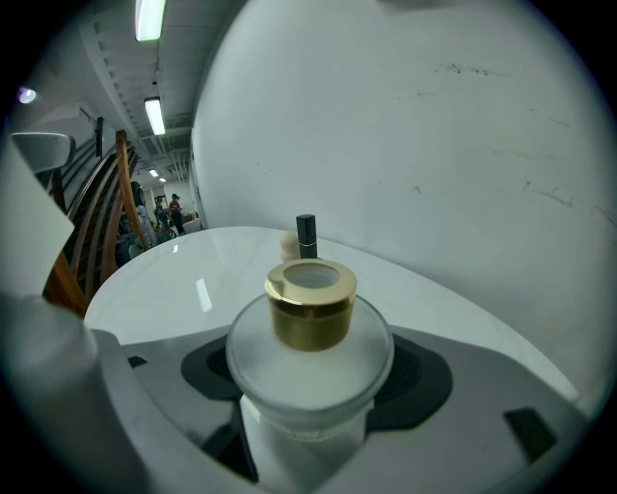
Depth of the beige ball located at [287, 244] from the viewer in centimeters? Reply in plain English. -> It's about 24.4 cm away.
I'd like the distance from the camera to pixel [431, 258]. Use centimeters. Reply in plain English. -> It's 19.5 cm away.
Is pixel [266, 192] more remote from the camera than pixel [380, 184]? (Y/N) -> Y
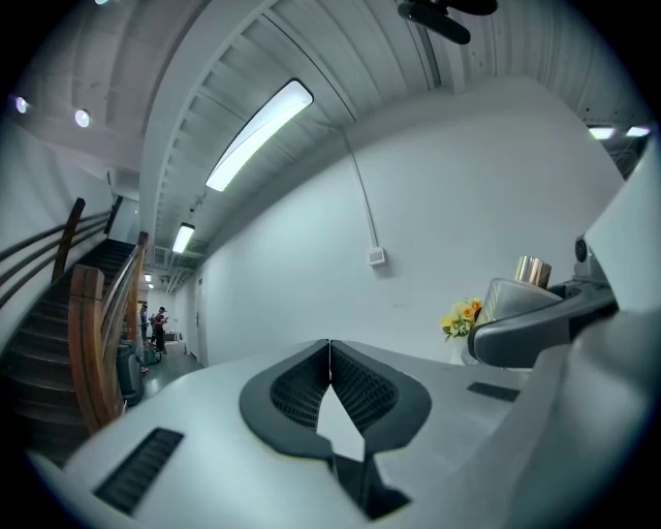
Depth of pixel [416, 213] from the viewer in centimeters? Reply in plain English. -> It's about 75.2 cm away.
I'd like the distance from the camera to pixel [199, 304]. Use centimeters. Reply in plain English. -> It's 275.8 cm away.
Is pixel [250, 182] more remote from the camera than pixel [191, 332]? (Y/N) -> N
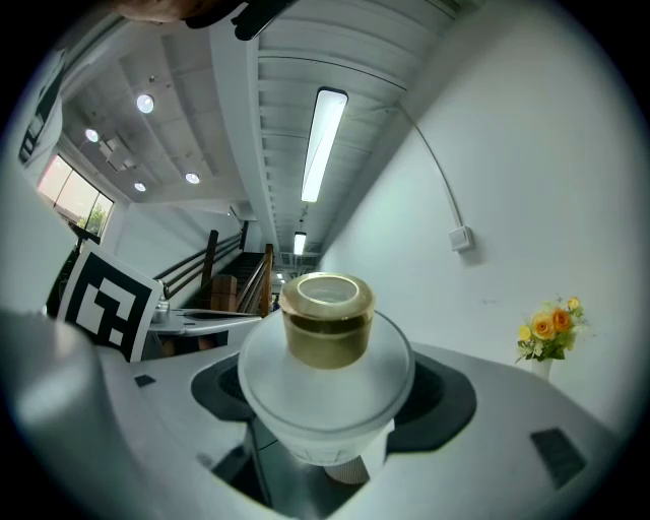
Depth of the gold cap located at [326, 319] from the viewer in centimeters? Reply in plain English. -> It's about 6.1 cm away.
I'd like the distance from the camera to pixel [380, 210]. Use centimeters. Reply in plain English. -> It's 128.9 cm away.
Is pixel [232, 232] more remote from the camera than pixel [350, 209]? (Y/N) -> Y
